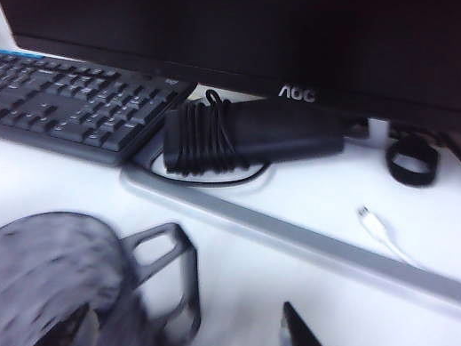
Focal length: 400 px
1. Left/right offset of the black cup at (30, 286) with respect to the end effector? (in mm) Roughly is fine.
The TCP must translate sideways to align with the black cup at (30, 286), by 66mm to the left.
2. Is the keyboard at (52, 104) to the gripper's left or to its right?
Relative to the end effector, the keyboard at (52, 104) falls on the left.
3. By how much should the gripper move forward to bring its tips level with the black cup at (30, 286)? (in mm) Roughly is fine.
The black cup at (30, 286) lies ahead of the gripper tips, along the gripper axis, by 40mm.
4. I need the approach-axis distance from the fingertips to the keyboard at (52, 104). (in mm) Roughly is fine.
Along the tool axis, the keyboard at (52, 104) sits beyond the tool tip by 302mm.
